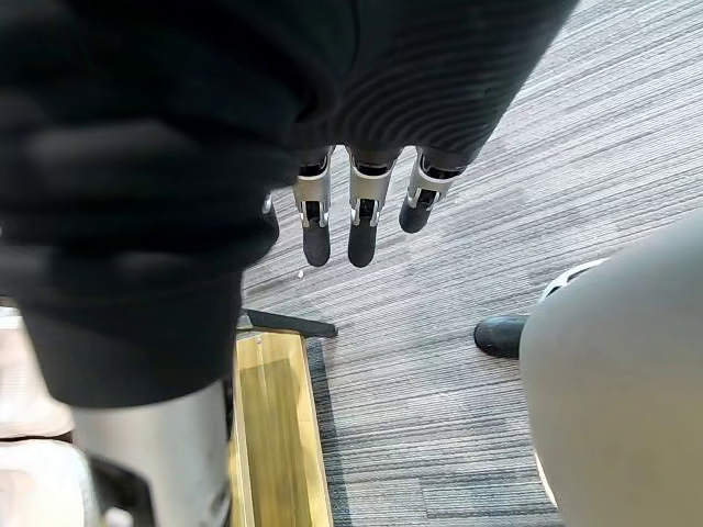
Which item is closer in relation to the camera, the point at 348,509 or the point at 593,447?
the point at 593,447

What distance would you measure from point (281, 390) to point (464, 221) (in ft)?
1.393

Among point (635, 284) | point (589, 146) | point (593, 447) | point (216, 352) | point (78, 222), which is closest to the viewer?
point (78, 222)

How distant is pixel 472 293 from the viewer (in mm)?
549

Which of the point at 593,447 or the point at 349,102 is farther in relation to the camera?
the point at 593,447

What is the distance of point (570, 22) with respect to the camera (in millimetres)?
552

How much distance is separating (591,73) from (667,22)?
128mm

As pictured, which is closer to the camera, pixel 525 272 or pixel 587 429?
pixel 587 429

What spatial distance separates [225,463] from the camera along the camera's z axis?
7.2 centimetres

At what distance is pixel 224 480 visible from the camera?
7.2cm

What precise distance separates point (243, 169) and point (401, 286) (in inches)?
22.50

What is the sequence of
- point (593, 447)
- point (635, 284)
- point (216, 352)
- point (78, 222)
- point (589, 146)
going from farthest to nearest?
point (589, 146)
point (635, 284)
point (593, 447)
point (216, 352)
point (78, 222)

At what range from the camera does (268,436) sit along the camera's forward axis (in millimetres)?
519

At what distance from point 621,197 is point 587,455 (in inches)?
20.84

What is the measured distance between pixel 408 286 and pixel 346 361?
0.186m

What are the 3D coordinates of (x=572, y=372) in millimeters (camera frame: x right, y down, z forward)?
(79, 33, 114)

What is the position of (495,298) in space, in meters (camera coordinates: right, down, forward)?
(0.246, 0.035, 0.533)

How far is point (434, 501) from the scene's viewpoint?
52.5 cm

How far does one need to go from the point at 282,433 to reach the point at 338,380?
0.470 ft

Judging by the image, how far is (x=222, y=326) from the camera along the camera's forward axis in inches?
2.44

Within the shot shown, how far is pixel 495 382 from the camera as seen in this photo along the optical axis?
0.514 meters

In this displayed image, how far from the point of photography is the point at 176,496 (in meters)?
0.061

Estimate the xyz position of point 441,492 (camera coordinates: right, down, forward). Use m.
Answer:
(0.155, 0.342, 0.523)
